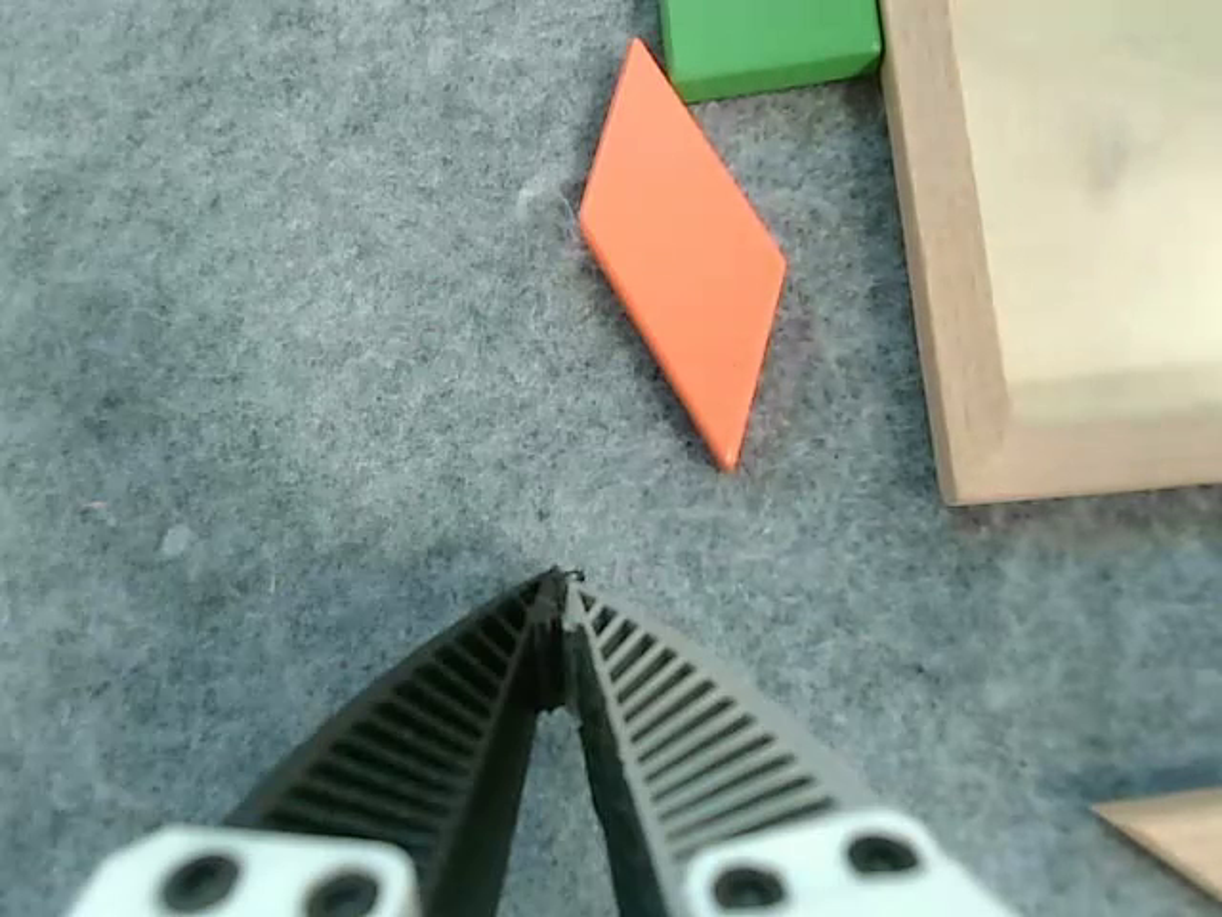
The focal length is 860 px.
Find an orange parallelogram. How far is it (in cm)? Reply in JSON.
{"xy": [686, 277], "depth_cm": 13.5}
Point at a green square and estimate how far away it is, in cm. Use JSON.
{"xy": [764, 39], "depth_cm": 14.2}
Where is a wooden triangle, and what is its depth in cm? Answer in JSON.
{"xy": [1175, 831], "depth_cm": 11.4}
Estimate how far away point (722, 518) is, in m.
0.138
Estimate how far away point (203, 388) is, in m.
0.156
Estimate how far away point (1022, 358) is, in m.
0.132
